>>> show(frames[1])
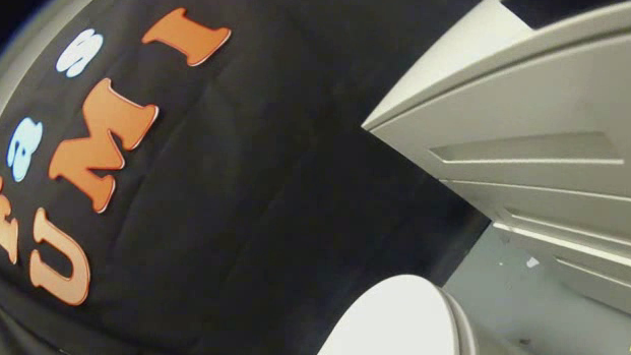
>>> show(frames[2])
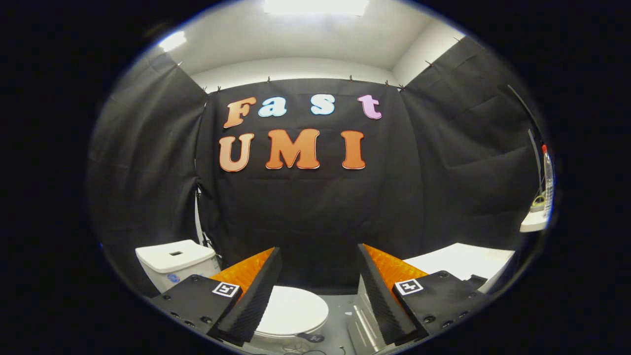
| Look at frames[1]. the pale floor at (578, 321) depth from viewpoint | 36 centimetres |
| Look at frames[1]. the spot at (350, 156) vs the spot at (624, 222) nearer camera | The spot at (624, 222) |
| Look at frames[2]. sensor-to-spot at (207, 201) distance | 108 centimetres |
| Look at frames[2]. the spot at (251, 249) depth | 106 centimetres |
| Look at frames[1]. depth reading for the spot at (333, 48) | 87 centimetres |
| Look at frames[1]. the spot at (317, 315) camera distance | 101 centimetres |
